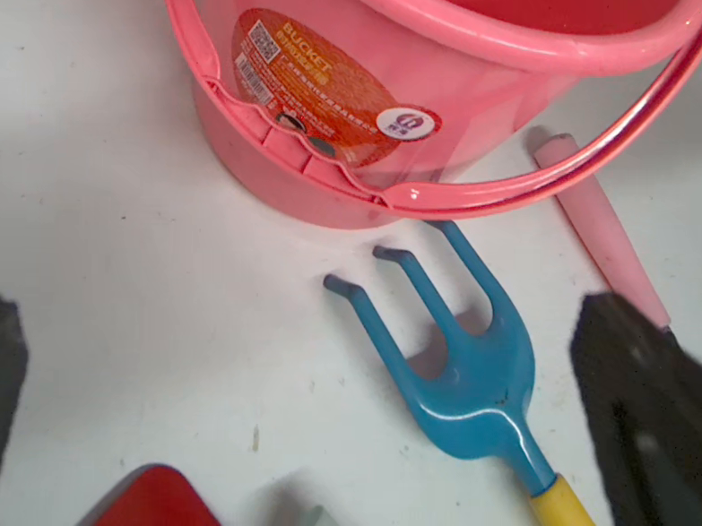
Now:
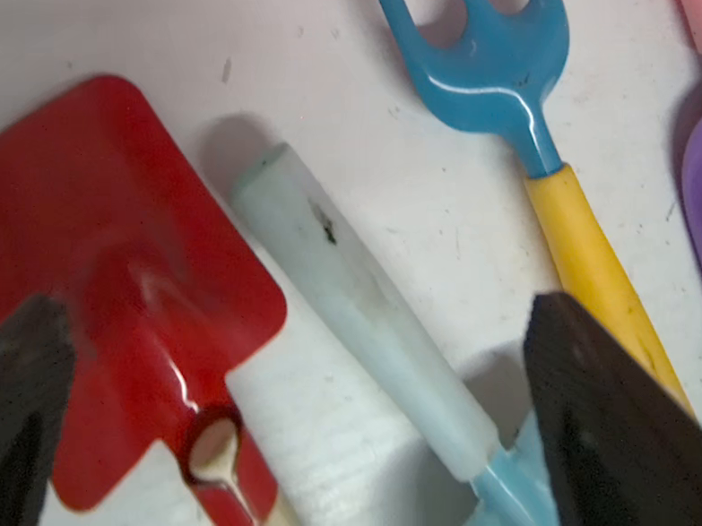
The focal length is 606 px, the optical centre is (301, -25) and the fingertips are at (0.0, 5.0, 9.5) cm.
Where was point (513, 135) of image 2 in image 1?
[508, 454]
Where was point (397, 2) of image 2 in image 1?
[387, 339]
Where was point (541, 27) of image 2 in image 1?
[507, 342]
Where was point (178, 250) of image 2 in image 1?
out of view
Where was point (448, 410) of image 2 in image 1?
out of view
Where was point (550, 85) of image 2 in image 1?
[528, 397]
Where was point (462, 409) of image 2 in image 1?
out of view
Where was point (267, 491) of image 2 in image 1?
out of view
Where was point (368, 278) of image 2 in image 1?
out of view
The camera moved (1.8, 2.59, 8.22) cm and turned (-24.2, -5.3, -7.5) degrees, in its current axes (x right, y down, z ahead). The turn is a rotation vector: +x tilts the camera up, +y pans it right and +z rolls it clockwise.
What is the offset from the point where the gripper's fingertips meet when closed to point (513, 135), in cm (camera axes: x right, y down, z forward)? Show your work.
In image 1: (508, 454)
Lens distortion: small, but non-square pixels can throw off triangulation
Depth by eye ≈ 21.7 cm
Right of the camera ≈ 7.6 cm
Down from the camera ≈ 5.4 cm
From the fingertips = (right, down, depth) - fingertips = (7.6, 5.4, 21.7) - (0.0, 5.0, 9.5) = (7.6, 0.4, 12.2) cm
If I closed now, would that point be between the fingertips? no
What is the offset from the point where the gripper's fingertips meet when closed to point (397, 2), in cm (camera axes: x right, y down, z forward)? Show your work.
In image 1: (387, 339)
Lens distortion: small, but non-square pixels can throw off triangulation
Depth by eye ≈ 21.6 cm
Right of the camera = (x - centre x) * depth / focal length = (397 - 301) * 21.6 / 606 = 3.4 cm
Down from the camera = (y - centre y) * depth / focal length = (2 - (-25)) * 21.6 / 606 = 1.0 cm
From the fingertips = (right, down, depth) - fingertips = (3.4, 1.0, 21.6) - (0.0, 5.0, 9.5) = (3.4, -4.0, 12.1) cm
If I closed now, would that point be between the fingertips? no
